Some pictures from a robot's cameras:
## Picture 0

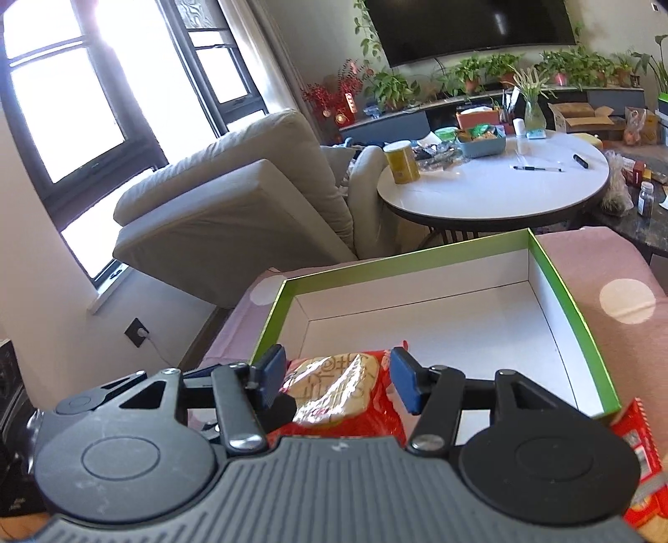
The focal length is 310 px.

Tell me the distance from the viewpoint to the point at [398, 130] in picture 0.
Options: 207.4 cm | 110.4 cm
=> 207.4 cm
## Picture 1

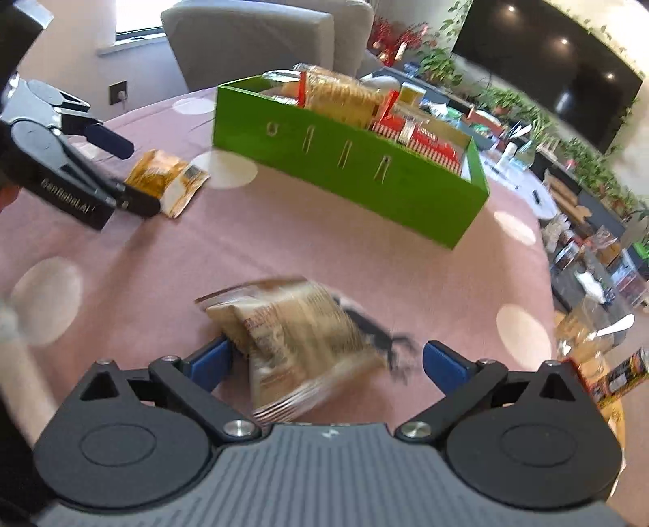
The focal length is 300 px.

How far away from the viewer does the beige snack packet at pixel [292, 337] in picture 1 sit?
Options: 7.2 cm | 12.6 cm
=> 12.6 cm
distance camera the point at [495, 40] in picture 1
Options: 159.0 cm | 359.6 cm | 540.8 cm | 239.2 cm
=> 159.0 cm
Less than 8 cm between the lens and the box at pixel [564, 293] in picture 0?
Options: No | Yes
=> No
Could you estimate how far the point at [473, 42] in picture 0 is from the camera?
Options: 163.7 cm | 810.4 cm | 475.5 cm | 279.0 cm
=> 163.7 cm
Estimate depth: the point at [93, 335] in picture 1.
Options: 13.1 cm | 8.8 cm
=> 13.1 cm
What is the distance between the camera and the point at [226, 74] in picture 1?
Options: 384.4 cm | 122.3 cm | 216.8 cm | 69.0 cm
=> 69.0 cm
